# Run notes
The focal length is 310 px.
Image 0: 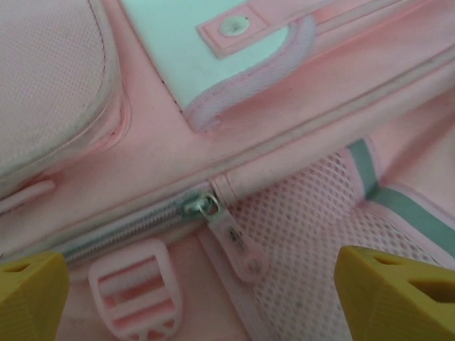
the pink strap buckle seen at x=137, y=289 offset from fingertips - Left by 24 mm; down by 32 mm; forward by 17 mm
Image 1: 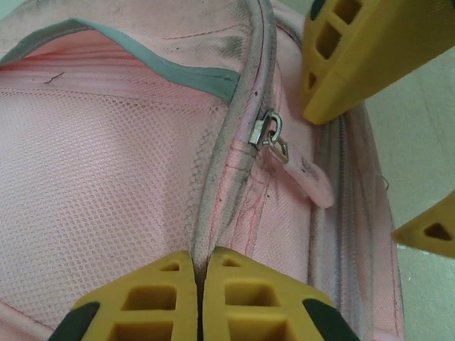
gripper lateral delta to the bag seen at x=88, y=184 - Left by 45 mm
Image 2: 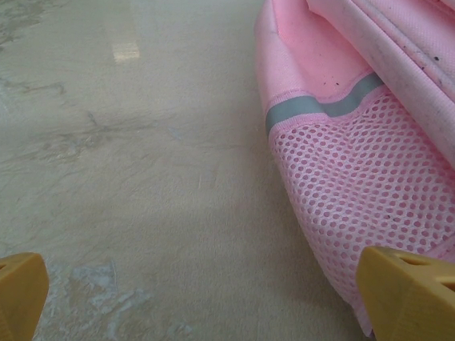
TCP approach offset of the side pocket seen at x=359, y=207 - 31 mm
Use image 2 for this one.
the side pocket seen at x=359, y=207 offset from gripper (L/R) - Right by 63 mm
